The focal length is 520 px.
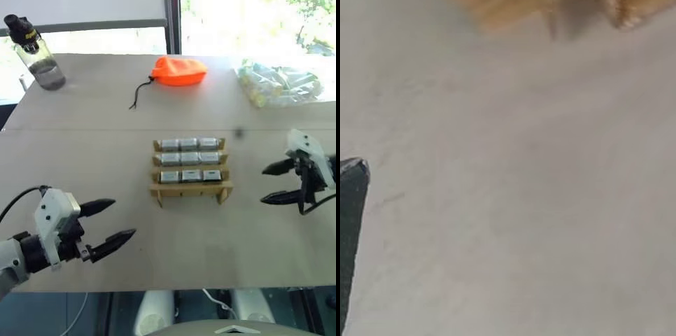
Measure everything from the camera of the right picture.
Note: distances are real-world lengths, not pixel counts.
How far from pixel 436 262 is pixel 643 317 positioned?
0.222 ft

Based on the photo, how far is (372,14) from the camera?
208 millimetres

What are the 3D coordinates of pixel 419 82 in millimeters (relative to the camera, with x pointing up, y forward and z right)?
(32, 195, -33)

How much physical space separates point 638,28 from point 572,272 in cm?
8.4

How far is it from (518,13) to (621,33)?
36mm

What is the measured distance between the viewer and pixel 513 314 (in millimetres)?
165

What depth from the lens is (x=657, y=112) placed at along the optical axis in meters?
0.165

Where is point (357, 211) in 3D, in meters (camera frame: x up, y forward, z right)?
(-0.008, 0.098, -0.028)

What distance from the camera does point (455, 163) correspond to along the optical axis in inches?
7.20

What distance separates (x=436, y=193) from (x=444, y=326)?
0.144 ft

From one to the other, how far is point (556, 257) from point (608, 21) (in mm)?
83

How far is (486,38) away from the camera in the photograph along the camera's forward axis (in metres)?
0.191

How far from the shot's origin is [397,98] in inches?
7.71

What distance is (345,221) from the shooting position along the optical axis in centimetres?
9.0

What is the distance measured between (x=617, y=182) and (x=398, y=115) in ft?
0.277

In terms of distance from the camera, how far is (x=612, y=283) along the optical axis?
0.521ft

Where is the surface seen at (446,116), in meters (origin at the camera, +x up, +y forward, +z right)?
(0.019, 0.188, -0.023)

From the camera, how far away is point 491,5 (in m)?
0.169
